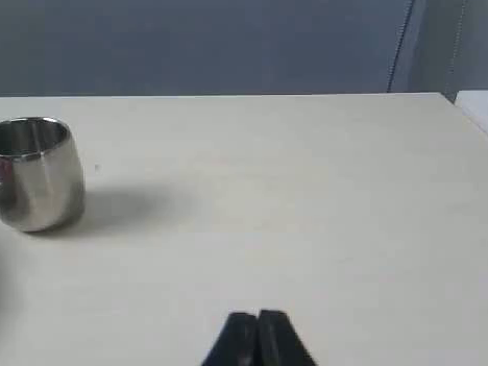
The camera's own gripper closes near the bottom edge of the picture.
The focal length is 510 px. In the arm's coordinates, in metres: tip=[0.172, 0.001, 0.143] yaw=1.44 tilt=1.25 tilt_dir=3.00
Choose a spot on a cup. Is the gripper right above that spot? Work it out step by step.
Cup: at (30, 175)
Going straight down, the gripper lands: below the image
Gap right in the image ~ -0.164 m
Gap up in the image ~ 0.242 m
Image right, in the arm's axes = (cos(yaw), sin(yaw)) = (cos(1.44), sin(1.44)) = (0.130, 0.991)
Image up, in the arm's axes = (-sin(yaw), cos(yaw)) = (-0.991, 0.130)
Move = gap right * image right + gap up * image up = -0.164 * (0.130, 0.991) + 0.242 * (-0.991, 0.130) = (-0.261, -0.131) m
Goal = tip + move = (0.172, 0.001) + (-0.261, -0.131) = (-0.089, -0.130) m
Length of the move = sqrt((-0.261)**2 + (-0.131)**2) = 0.292 m
Lined up (within 0.02 m)? 0.292 >= 0.02, so no
